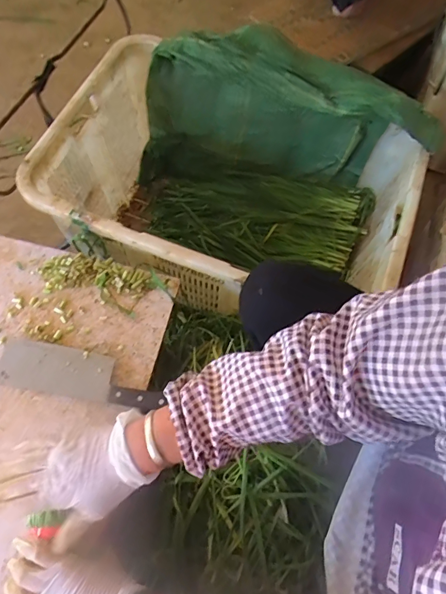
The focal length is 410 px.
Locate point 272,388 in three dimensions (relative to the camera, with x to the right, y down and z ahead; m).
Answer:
(0.045, 0.082, 0.368)

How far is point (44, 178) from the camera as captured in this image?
73.0 cm

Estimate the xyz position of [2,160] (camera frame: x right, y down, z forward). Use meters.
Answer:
(-0.611, -0.378, 1.106)

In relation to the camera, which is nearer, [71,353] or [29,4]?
[71,353]

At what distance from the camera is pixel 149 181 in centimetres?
113.3

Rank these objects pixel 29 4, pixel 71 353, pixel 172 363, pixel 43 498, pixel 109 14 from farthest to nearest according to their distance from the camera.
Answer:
pixel 29 4 > pixel 109 14 > pixel 172 363 > pixel 71 353 > pixel 43 498

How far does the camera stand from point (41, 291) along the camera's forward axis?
652 mm

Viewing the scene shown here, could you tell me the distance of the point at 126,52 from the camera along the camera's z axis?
2.594 ft

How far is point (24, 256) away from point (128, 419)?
14.91 inches

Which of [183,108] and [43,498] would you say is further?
[183,108]

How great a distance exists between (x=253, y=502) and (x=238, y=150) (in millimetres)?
730

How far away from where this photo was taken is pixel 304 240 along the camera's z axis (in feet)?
3.10

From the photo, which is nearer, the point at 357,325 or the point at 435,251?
the point at 357,325

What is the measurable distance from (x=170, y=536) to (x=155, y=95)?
817 millimetres

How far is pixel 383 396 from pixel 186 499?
1.193 ft

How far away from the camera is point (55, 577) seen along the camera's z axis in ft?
1.41

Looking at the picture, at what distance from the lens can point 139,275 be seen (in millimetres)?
673

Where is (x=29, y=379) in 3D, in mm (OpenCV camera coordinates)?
(-287, 123, 596)

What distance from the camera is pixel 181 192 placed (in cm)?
102.6

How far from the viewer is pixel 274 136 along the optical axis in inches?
34.82

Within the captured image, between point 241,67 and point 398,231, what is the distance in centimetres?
40.2

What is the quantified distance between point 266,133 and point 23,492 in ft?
2.57

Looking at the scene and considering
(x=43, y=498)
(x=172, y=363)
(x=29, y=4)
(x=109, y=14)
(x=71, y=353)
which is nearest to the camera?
(x=43, y=498)
